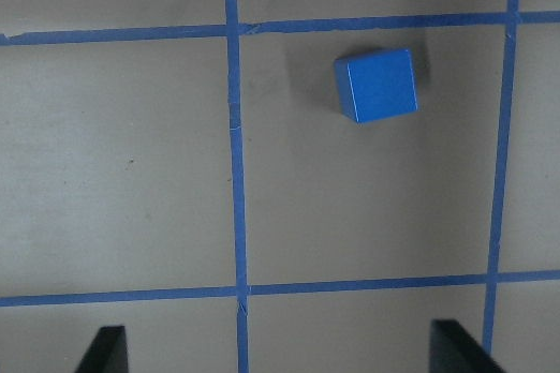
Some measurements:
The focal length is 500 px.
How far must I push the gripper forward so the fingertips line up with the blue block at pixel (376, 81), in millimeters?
Roughly 233 mm ahead of the tips.

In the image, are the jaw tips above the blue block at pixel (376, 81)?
No.

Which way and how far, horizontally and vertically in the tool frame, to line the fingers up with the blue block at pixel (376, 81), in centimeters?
Move the gripper 9.3 cm to the right and 8.8 cm up.

